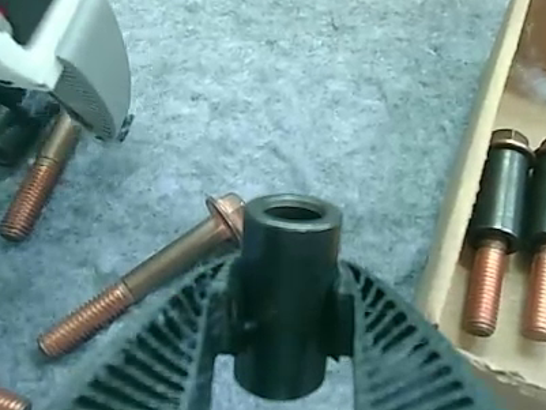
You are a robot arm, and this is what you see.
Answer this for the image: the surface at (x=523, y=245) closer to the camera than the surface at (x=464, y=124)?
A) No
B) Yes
B
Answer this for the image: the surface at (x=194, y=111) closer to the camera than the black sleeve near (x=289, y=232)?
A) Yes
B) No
B
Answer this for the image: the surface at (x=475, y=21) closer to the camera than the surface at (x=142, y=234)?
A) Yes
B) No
B
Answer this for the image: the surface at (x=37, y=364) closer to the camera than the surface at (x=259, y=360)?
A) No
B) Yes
A
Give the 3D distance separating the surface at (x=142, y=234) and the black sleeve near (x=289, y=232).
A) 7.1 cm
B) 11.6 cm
B
